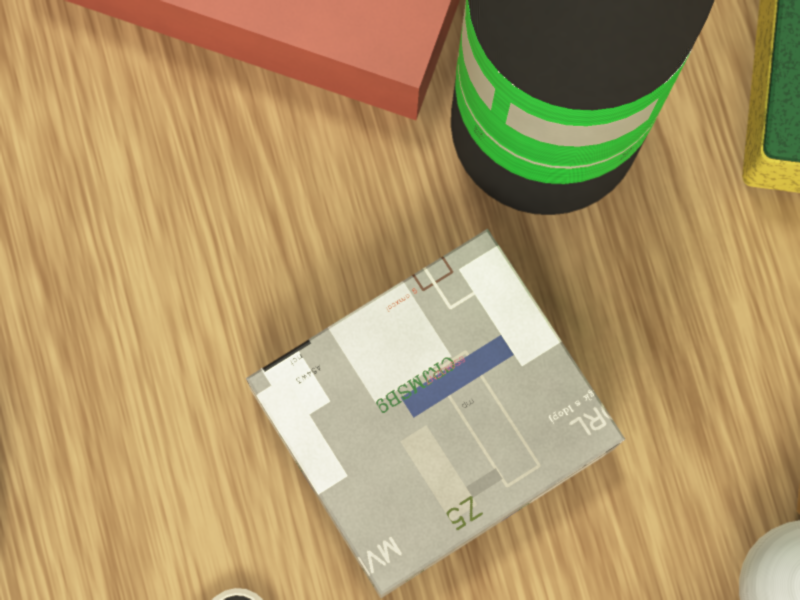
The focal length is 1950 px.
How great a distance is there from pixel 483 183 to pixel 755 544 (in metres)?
0.135

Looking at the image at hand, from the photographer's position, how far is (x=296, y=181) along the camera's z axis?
60.4 cm

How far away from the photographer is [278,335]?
595mm

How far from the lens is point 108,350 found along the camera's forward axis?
1.945 ft

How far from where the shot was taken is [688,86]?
61.1 centimetres

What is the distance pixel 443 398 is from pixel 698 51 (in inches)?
5.65

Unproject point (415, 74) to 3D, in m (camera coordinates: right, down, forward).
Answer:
(0.005, -0.067, 0.575)

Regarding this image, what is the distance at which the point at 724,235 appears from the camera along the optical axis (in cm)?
60.2

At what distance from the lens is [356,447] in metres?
0.560

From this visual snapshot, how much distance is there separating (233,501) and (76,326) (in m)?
0.072

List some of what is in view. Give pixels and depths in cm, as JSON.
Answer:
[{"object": "box", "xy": [434, 412], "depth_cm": 56.2}]

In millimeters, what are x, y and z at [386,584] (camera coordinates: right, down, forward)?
(-4, 81, 553)

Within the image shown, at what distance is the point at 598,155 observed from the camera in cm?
53.7

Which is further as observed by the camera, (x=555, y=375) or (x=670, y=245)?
(x=670, y=245)

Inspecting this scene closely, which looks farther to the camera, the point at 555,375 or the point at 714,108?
the point at 714,108

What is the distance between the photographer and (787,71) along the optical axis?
57.1 cm

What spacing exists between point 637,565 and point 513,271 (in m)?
0.097

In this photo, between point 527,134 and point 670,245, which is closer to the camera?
point 527,134
